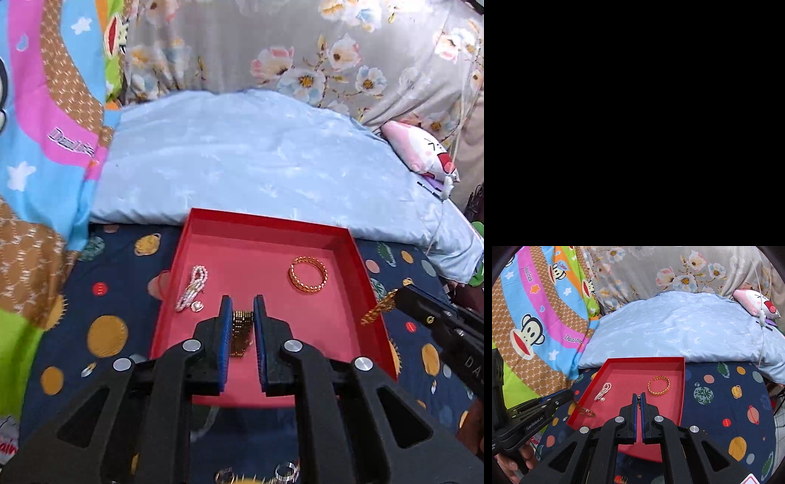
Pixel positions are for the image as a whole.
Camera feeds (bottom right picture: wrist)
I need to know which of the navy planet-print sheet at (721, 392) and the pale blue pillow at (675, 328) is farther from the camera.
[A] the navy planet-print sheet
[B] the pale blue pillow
B
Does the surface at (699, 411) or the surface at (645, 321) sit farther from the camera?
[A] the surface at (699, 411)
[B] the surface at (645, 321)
B
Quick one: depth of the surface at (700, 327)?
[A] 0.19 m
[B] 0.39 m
B
